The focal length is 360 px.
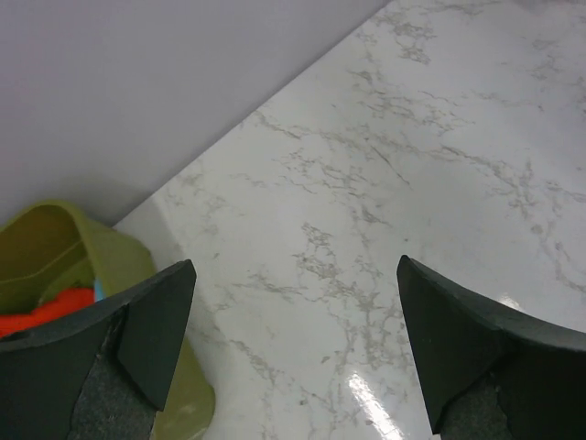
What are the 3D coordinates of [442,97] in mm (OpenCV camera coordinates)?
(215, -184, 531)

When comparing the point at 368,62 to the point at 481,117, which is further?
the point at 368,62

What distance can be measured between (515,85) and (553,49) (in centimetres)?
7.3

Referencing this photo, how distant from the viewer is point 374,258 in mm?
500

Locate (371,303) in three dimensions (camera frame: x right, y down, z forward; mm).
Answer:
(99, 112, 486)

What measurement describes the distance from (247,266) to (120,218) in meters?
0.27

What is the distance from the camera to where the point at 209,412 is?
0.48m

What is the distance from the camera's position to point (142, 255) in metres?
0.56

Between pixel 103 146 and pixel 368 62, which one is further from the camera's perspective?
pixel 368 62

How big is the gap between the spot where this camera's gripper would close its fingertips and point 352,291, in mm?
365

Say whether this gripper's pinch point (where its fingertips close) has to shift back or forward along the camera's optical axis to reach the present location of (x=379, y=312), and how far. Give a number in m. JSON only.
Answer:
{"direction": "forward", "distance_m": 0.331}

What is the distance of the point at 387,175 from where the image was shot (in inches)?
20.64

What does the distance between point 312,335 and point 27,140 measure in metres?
0.44

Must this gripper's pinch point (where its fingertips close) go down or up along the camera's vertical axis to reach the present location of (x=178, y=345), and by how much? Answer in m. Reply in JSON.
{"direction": "down", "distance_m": 0.026}

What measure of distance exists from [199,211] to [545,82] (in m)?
0.55

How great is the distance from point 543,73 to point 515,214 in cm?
21.1

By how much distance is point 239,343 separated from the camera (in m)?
0.52

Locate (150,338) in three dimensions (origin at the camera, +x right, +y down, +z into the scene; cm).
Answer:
(-4.3, 3.4, 10.4)

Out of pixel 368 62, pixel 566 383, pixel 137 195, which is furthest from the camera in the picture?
pixel 137 195

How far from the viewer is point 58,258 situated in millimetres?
574

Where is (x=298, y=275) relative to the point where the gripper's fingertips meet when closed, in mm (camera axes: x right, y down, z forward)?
(3, 60, 374)

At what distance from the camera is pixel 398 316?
0.47 meters

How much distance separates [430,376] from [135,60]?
474 millimetres

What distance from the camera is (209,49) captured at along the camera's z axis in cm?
48.4

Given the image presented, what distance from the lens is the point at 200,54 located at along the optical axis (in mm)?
483

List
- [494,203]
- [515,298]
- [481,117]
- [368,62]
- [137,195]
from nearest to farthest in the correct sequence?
[515,298] → [494,203] → [481,117] → [368,62] → [137,195]
